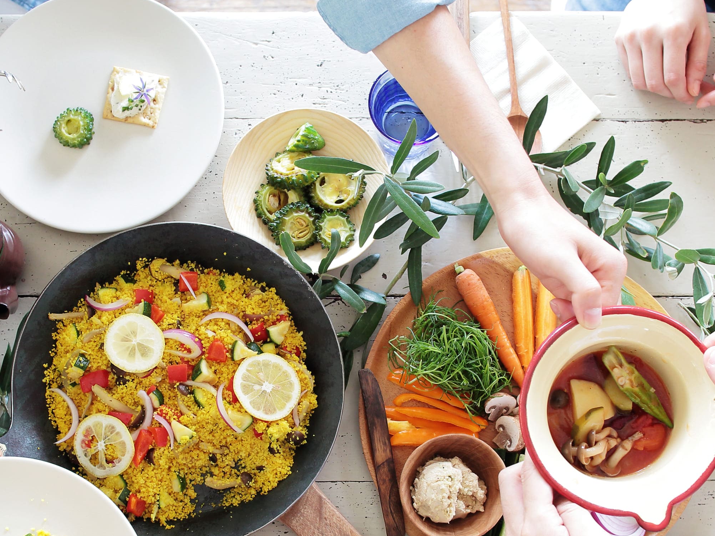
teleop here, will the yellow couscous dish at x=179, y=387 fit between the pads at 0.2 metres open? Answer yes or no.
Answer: no
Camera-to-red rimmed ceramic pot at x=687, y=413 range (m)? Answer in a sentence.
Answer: Seen from the camera, the red rimmed ceramic pot at x=687, y=413 lies at a depth of 0.718 metres.
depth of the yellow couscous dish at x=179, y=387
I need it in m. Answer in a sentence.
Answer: Measured from the camera, the yellow couscous dish at x=179, y=387 is 0.815 metres away.
